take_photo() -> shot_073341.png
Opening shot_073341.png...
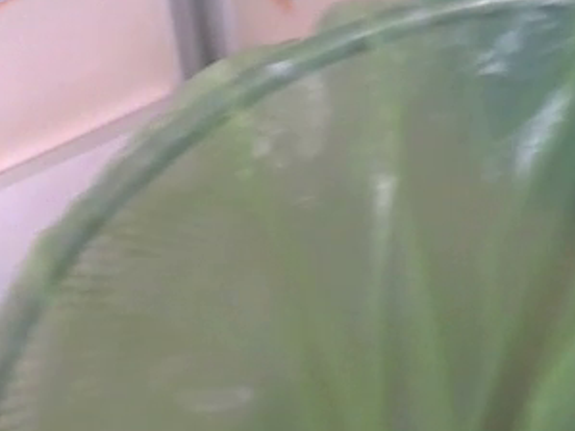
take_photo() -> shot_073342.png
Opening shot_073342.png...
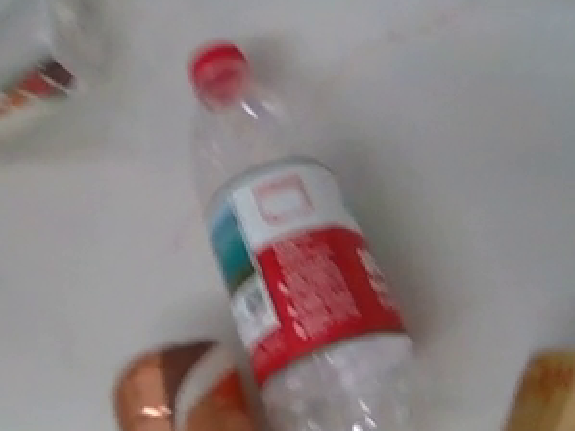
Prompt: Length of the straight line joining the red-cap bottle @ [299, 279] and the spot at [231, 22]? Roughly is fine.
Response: Approx. 217 mm

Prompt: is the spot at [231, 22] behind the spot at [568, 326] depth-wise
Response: Yes

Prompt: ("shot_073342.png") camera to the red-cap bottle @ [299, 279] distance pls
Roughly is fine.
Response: Approx. 315 mm

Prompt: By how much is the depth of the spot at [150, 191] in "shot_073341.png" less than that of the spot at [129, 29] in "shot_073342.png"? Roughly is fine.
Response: 331 mm

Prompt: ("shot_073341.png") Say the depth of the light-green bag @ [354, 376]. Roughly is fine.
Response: Approx. 266 mm

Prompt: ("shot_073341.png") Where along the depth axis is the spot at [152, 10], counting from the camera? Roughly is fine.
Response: Approx. 592 mm

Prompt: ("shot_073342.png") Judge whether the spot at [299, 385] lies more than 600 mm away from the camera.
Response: No

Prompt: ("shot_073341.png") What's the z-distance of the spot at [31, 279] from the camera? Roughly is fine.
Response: Approx. 151 mm

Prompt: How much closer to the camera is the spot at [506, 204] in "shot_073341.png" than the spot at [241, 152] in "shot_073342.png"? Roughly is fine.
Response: 161 mm

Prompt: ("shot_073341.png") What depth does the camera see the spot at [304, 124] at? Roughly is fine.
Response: Approx. 200 mm

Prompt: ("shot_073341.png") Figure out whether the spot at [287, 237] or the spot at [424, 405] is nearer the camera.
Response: The spot at [287, 237]

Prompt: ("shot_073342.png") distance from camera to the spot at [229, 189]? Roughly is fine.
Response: Approx. 347 mm

